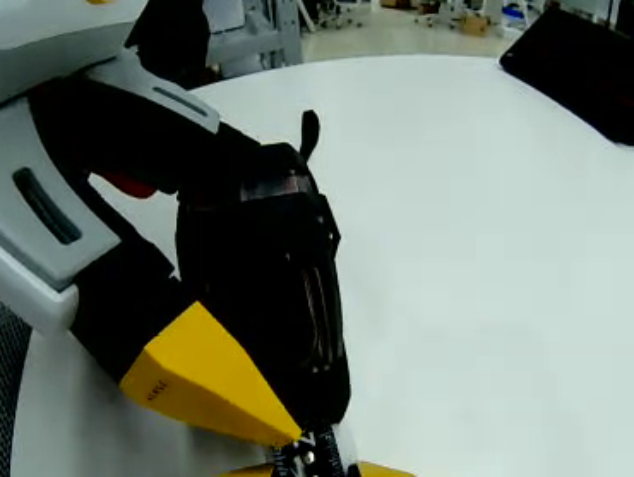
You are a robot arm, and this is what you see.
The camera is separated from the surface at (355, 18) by 3.257 m.
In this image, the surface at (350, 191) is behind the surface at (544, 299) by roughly 0.071 m.
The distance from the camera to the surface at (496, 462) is 0.110 m.
